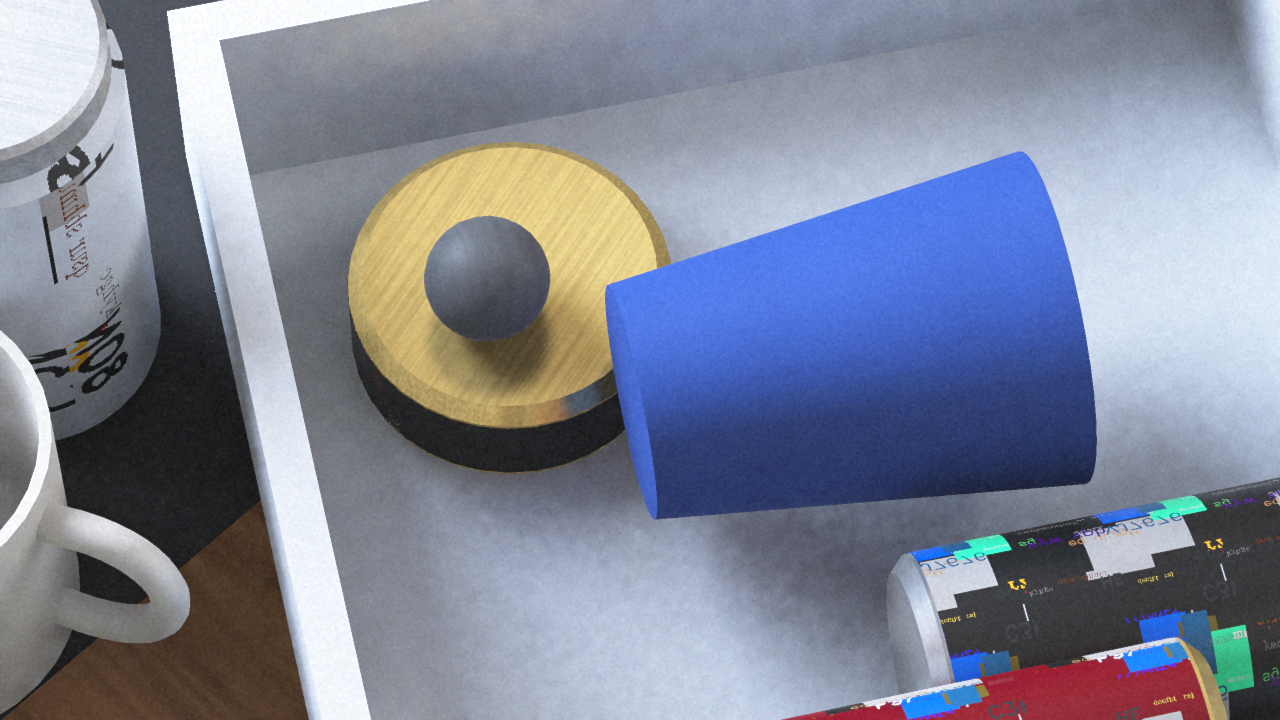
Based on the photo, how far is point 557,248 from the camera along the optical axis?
142.1 cm

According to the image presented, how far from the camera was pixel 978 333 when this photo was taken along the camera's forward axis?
4.410 ft

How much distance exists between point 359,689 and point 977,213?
0.195 m

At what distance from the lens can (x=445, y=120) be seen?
1.469 meters

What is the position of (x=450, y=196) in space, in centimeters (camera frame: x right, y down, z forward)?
(-5.0, -4.3, 142.8)

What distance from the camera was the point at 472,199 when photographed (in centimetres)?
142.8

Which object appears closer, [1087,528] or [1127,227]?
[1087,528]

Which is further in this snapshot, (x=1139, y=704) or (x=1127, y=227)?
(x=1127, y=227)

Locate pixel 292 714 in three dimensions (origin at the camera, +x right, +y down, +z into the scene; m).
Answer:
(-0.090, 0.091, 1.400)

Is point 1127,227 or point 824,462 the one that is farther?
point 1127,227

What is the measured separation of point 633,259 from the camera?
142.0 cm

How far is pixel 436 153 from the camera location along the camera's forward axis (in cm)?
147.4

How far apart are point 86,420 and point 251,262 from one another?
0.081 m

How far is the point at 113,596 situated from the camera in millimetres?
1416

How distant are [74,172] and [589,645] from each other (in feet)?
0.628

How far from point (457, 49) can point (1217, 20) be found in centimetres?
21.6

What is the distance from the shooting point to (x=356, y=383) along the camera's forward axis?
1441mm
